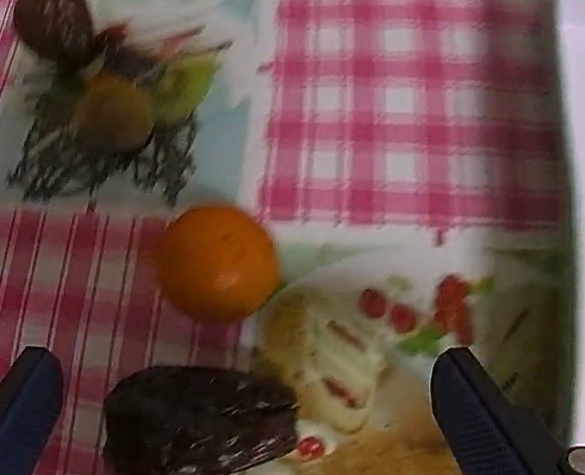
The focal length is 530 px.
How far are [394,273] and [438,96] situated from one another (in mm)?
67

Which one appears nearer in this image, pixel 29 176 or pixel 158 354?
pixel 158 354

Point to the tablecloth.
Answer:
(410,86)

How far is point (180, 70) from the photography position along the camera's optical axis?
19.8 centimetres

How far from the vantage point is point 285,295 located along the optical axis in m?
0.167

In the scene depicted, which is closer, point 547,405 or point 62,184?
point 547,405

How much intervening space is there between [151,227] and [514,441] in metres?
0.137

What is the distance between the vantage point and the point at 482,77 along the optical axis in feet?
0.596

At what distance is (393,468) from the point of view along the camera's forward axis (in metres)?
0.147

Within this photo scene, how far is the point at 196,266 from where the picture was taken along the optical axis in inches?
5.63

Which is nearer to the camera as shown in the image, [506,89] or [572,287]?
[572,287]

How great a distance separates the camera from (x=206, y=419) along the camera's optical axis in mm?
131

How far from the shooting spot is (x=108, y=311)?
0.170 meters

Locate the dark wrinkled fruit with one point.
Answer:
(199, 426)

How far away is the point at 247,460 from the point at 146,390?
3.3cm

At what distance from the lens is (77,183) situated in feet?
0.614

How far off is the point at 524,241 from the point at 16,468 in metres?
0.157

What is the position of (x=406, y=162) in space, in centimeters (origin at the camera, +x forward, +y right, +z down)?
(17.7, 3.9, -2.5)

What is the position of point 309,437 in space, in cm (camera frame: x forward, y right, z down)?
(15.2, 0.6, 6.1)
